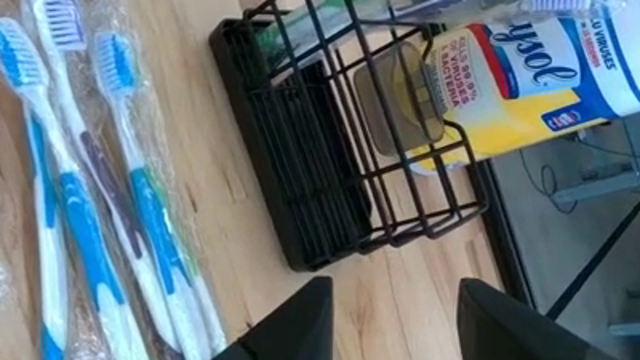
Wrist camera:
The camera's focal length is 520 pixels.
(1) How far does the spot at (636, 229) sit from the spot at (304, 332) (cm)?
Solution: 481.2 centimeters
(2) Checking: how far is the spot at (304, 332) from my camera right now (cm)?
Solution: 7.7 centimeters
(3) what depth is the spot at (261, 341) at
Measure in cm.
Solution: 7.4 centimeters
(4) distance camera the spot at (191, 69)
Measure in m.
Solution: 0.304 meters
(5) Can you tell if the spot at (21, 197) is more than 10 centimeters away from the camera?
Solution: yes
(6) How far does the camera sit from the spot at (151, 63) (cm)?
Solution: 28.7 centimeters
